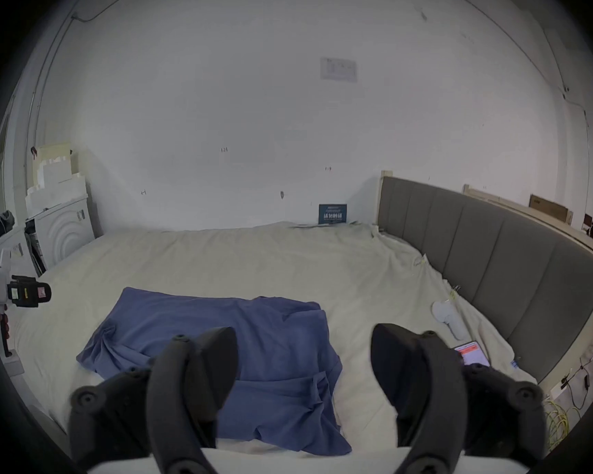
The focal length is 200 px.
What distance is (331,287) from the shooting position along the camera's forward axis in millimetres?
556

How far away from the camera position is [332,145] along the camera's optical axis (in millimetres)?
1045

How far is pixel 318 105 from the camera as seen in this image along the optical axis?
3.134 ft

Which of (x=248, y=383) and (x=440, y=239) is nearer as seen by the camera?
(x=248, y=383)

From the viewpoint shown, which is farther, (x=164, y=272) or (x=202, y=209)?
(x=202, y=209)

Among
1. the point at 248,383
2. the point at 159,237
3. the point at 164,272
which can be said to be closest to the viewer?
the point at 248,383

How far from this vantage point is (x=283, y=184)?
1.120m

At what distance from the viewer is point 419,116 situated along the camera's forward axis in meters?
0.962

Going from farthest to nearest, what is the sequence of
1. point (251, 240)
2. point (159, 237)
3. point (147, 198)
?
point (147, 198), point (159, 237), point (251, 240)

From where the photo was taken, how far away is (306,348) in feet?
1.175

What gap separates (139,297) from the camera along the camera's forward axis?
471 millimetres

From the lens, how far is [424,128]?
0.990 meters

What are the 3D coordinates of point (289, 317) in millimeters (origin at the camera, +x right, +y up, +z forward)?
(-17, -188, 428)

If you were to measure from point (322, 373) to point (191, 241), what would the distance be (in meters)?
0.879

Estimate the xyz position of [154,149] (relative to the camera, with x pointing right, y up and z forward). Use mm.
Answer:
(-928, 565, 978)

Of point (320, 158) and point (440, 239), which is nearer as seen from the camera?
point (440, 239)

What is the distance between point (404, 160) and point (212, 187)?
122.3 centimetres

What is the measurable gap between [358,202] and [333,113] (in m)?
0.567

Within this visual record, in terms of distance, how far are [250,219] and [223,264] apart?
529 mm

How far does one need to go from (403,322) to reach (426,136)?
1242 millimetres

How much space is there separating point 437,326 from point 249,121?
48.86 inches

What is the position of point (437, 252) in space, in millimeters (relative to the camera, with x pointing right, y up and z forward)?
(487, -54, 561)

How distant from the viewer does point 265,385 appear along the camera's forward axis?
0.285 m
